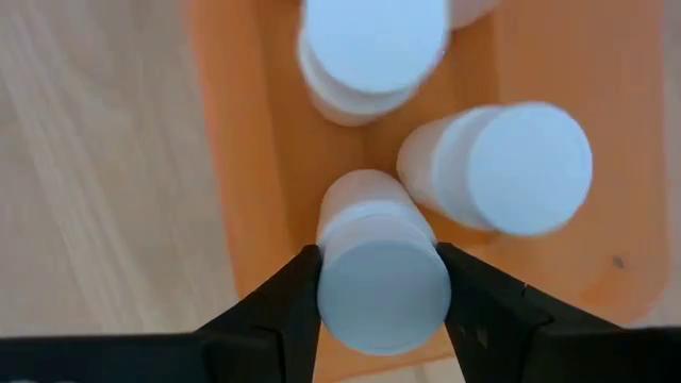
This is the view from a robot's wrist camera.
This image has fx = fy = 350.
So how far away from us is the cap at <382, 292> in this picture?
8.4 cm
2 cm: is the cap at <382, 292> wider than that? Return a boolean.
true
